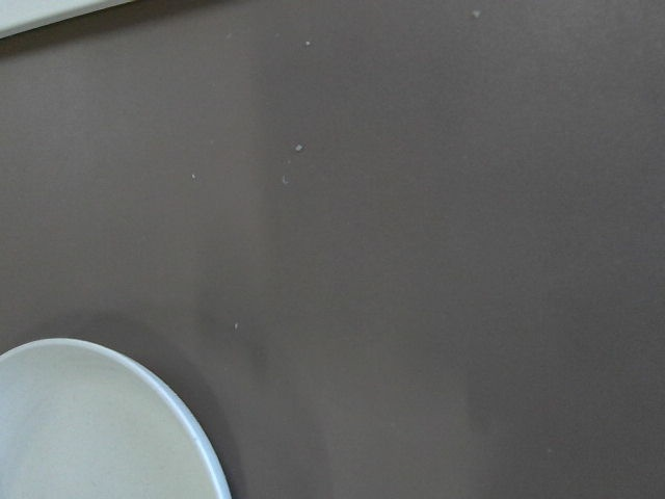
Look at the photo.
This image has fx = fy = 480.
Input: Determine the distance from point (441, 452) to point (408, 201).
[A] 10.9 centimetres [B] 5.8 centimetres
Output: A
Input: How far does the camera sit from point (213, 162)?
[A] 15.5 centimetres [B] 24.9 centimetres
Output: B
Input: What depth does the camera see point (457, 476) at?
[A] 20.1 centimetres [B] 2.2 centimetres [C] 4.6 centimetres [D] 9.6 centimetres
Output: A
Input: Need depth of point (395, 79) from the camera.
[A] 22.0 centimetres [B] 43.8 centimetres
Output: A
Input: quick check: point (244, 268) or point (441, 452) closer to cam?
[A] point (244, 268) [B] point (441, 452)
Output: B
Input: Estimate the distance from the camera to point (127, 395).
[A] 24.6 centimetres [B] 50.6 centimetres
Output: A
